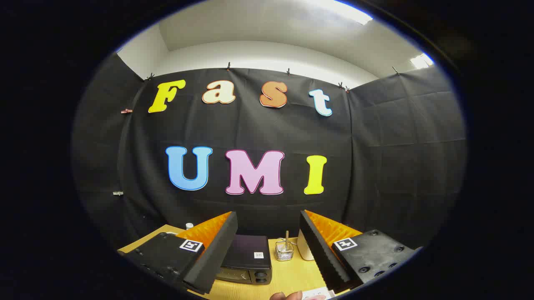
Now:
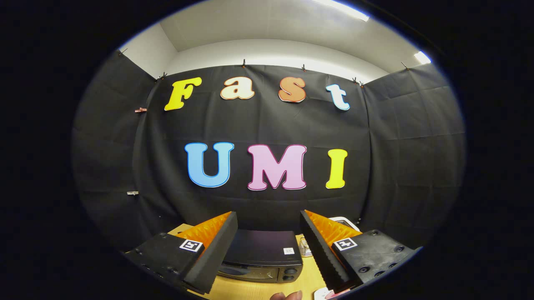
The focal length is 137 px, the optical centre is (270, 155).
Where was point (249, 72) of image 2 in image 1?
[233, 75]
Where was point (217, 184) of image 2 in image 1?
[196, 188]
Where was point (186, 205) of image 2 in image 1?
[167, 207]
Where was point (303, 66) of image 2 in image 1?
[287, 70]
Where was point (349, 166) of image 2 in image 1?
[329, 173]
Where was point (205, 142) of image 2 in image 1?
[184, 146]
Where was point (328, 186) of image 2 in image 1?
[306, 191]
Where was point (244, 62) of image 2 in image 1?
[229, 65]
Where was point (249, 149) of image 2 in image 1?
[227, 154]
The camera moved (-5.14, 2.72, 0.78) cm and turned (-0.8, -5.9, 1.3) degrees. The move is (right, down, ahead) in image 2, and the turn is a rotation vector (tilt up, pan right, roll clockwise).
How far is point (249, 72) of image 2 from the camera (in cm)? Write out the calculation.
Match in image 1: (233, 75)
Lens distortion: too large to triangulate
Estimated depth: about 84.8 cm
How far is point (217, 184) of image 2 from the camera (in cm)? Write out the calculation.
Match in image 1: (196, 188)
Lens distortion: too large to triangulate
Estimated depth: about 77.4 cm
